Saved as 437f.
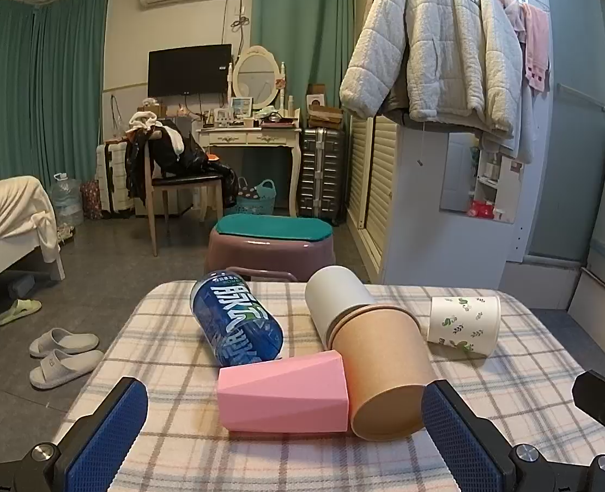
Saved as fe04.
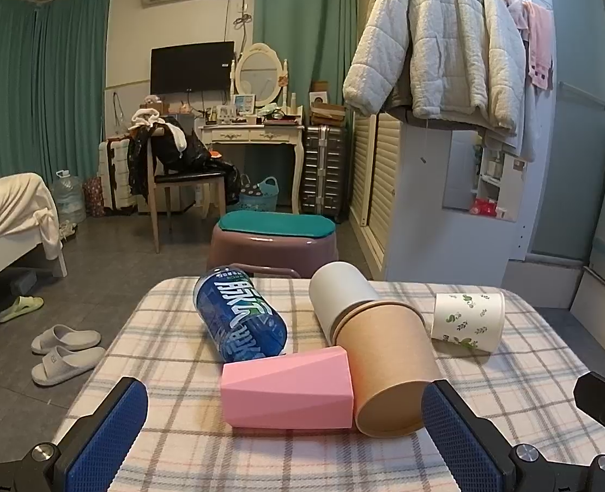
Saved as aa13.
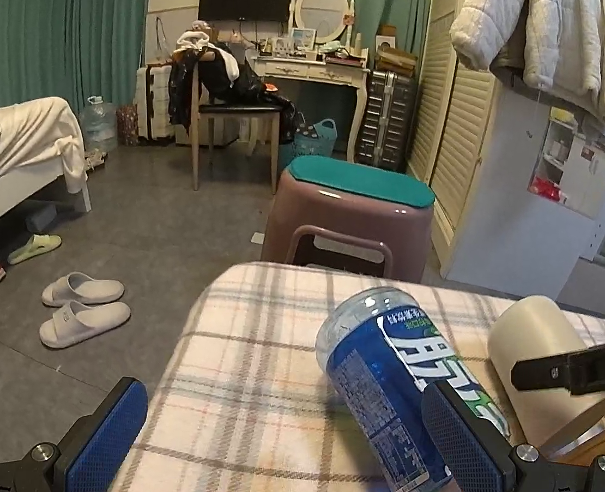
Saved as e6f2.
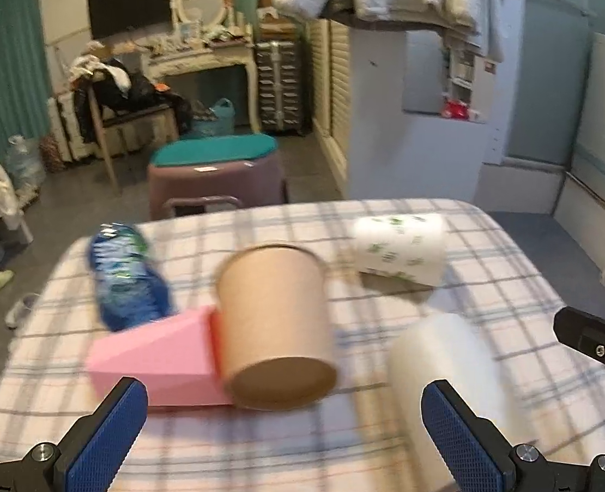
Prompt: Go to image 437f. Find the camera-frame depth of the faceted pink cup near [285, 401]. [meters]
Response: Approximately 0.22 meters.

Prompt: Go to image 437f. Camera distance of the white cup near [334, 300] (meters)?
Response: Approximately 0.33 meters.

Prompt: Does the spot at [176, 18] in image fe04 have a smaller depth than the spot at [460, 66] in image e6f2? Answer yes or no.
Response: No.

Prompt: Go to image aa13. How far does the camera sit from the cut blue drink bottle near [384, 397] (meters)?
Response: Approximately 0.14 meters.

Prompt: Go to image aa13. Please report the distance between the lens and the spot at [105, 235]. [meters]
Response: Approximately 1.26 meters.

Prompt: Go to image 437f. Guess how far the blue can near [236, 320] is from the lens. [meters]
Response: Approximately 0.29 meters.

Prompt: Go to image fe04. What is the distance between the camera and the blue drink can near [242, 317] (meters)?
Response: Approximately 0.28 meters.

